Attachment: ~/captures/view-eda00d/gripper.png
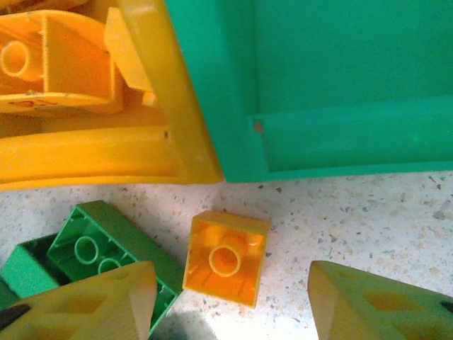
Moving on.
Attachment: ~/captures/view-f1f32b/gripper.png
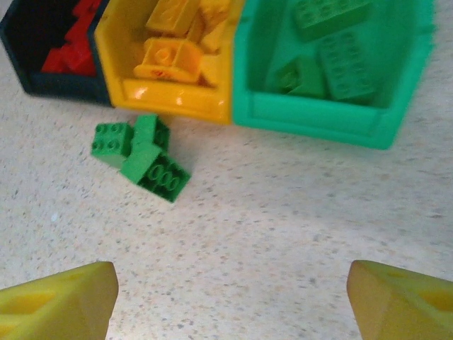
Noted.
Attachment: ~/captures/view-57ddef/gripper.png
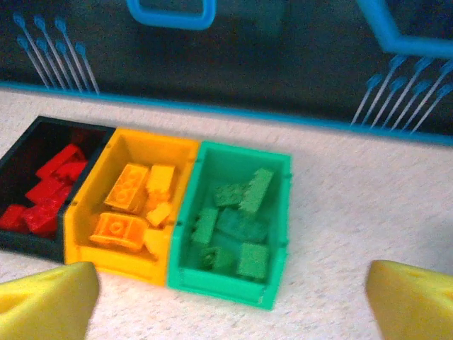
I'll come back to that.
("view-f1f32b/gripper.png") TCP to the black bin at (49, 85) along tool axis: 22.7 cm.
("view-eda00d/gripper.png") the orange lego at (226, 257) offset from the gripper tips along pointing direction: 2.1 cm.
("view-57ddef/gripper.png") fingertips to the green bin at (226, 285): 22.6 cm.
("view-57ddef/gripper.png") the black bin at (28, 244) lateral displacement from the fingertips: Left by 23.7 cm.
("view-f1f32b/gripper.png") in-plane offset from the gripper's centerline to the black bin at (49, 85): Left by 18.7 cm; up by 2.8 cm.
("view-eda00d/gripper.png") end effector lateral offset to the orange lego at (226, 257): Left by 0.2 cm.
